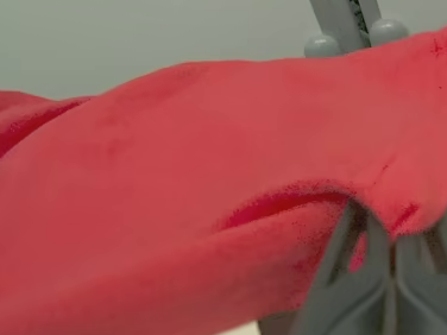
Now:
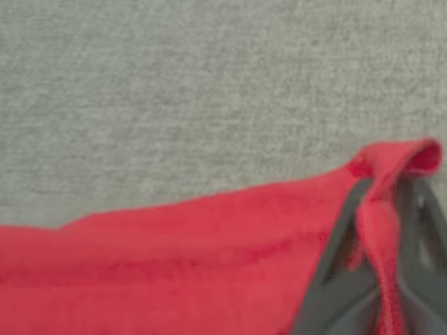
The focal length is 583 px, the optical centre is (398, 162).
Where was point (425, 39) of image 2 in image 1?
out of view
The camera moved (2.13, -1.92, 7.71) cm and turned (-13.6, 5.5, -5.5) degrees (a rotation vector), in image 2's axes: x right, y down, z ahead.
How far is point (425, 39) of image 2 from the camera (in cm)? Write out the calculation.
Same point in image 1: out of view, so can't triangulate
Depth ≈ 12.8 cm
